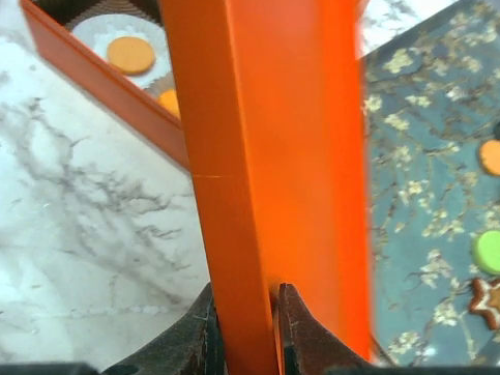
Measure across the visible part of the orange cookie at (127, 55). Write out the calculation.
Real size ≈ 4.2 cm
Opposite edges: (107, 55), (154, 55)
Apparent size = 154 − 107 = 47 px
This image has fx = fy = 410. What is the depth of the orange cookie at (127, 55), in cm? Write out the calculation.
Distance from the camera = focal length × real size / apparent size = 410 × 4.2 / 47 = 36.6 cm
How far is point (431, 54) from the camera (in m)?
0.486
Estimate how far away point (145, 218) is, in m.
0.340
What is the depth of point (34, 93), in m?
0.350
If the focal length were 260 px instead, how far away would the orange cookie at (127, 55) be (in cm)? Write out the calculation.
Distance from the camera = focal length × real size / apparent size = 260 × 4.2 / 47 = 23.2 cm
